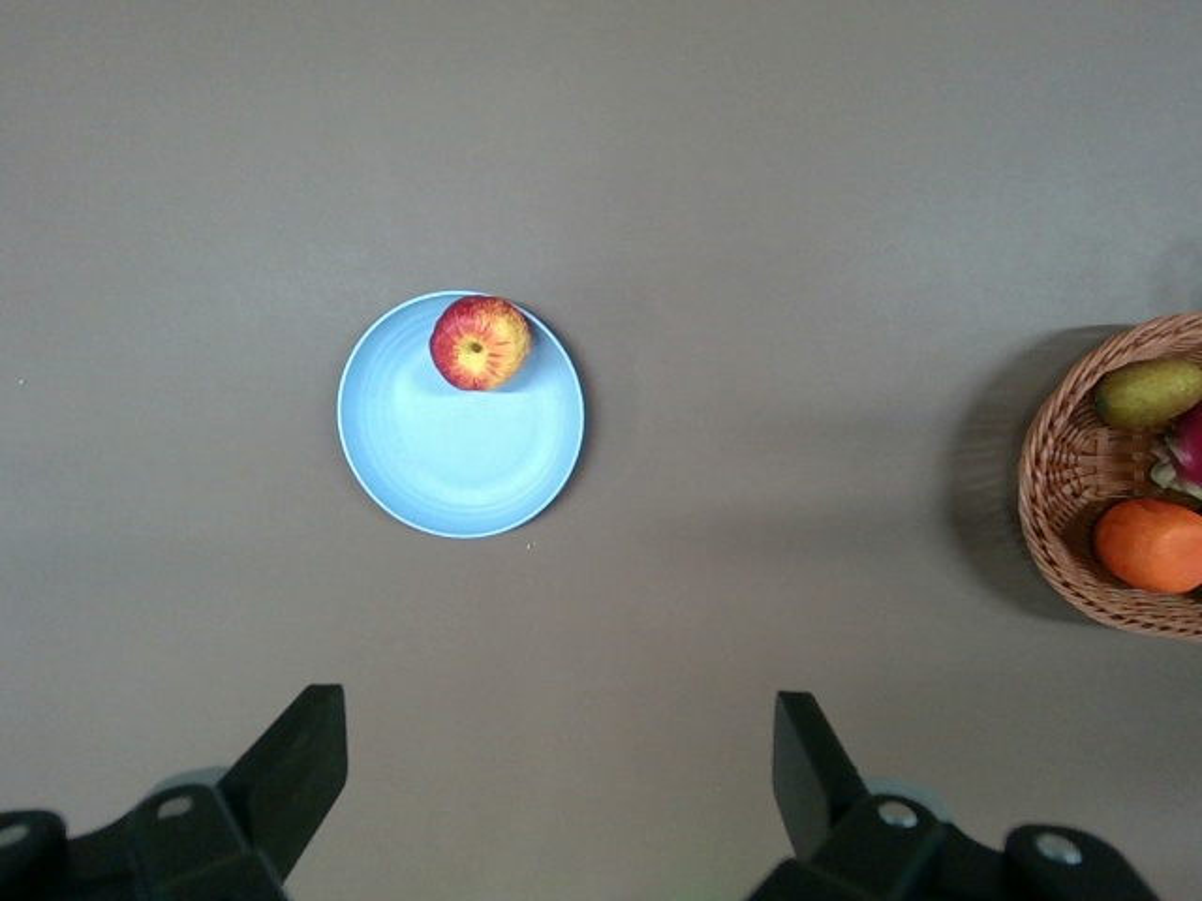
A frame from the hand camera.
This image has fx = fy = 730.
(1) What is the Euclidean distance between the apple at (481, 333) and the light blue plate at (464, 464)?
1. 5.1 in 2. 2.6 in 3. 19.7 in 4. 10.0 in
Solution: 1
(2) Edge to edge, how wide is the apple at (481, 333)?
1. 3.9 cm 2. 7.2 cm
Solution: 2
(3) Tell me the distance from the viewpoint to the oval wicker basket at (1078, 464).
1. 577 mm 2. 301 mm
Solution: 1
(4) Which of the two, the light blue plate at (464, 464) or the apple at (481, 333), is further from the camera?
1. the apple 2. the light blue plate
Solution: 2
